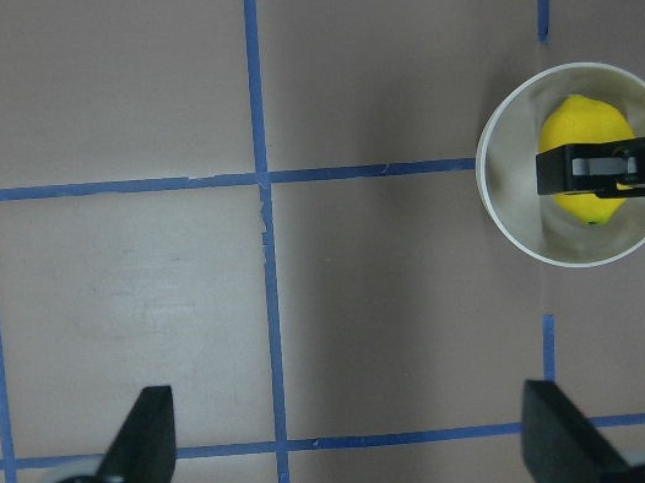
how much further does the gripper need to advance to be level with the lemon at (x=584, y=120) 272 mm ahead.
Which side of the fingers is the lemon at (x=584, y=120) on, and how far over? For the lemon at (x=584, y=120): 200 mm right.
If I want the jaws centered on the lemon at (x=584, y=120) vertically in the wrist view, how far up or down do I go? A correction of 82 mm up.
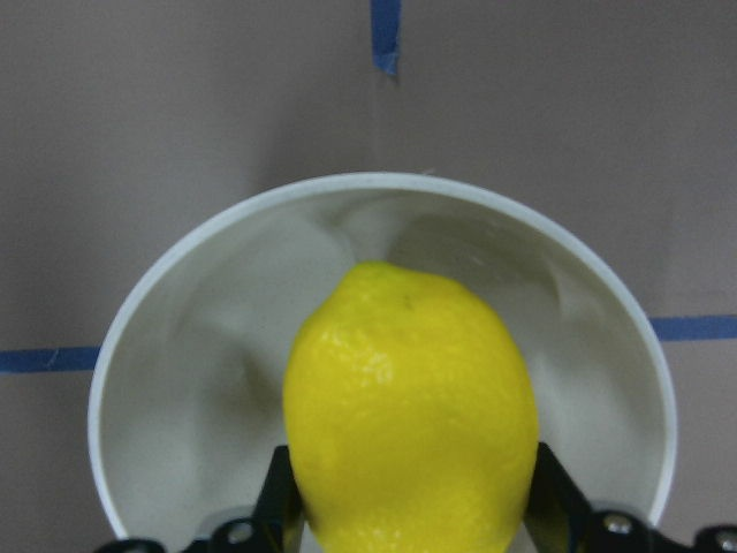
how much further does the gripper need to advance to be level with the bowl at (x=185, y=396) 13 mm ahead.
Which side of the fingers is the bowl at (x=185, y=396) on, and how far over? For the bowl at (x=185, y=396): 71 mm left.
If I want the jaws centered on the lemon at (x=410, y=417) vertically in the wrist view, how far up or down do I go? A correction of 30 mm up.
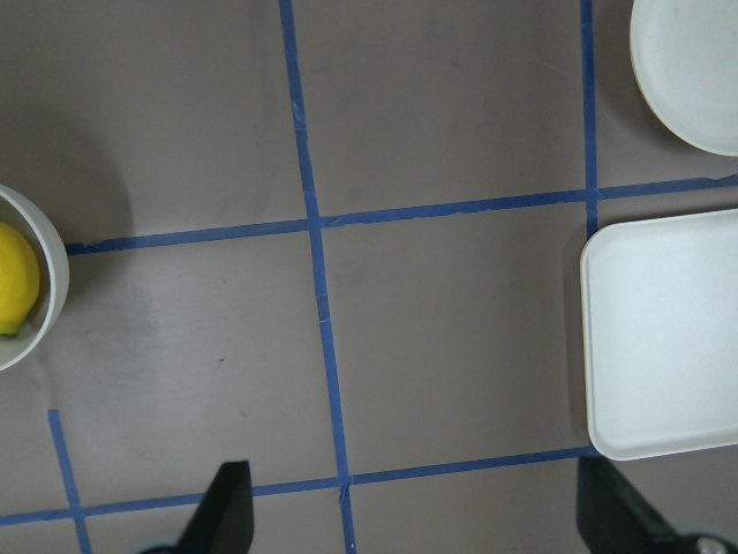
how much further does the gripper need to advance to be level with the bowl at (x=12, y=199) 214 mm ahead.
Which side of the fingers is the lemon at (x=19, y=264) on, and how far over? For the lemon at (x=19, y=264): 278 mm left.
If I want the jaws centered on the bowl at (x=12, y=199) vertically in the wrist view, how far up or down do I go? A correction of 92 mm up.
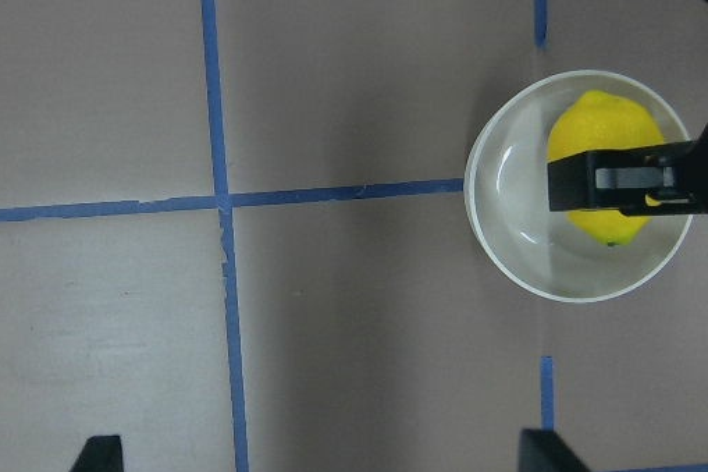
how much further does the gripper need to advance to be level with the lemon at (x=604, y=120) 243 mm ahead.
Which side of the fingers is the lemon at (x=604, y=120) on, and how far over? For the lemon at (x=604, y=120): 194 mm right.
If I want the jaws centered on the lemon at (x=604, y=120) vertically in the wrist view, how far up or down do I go? A correction of 90 mm up.
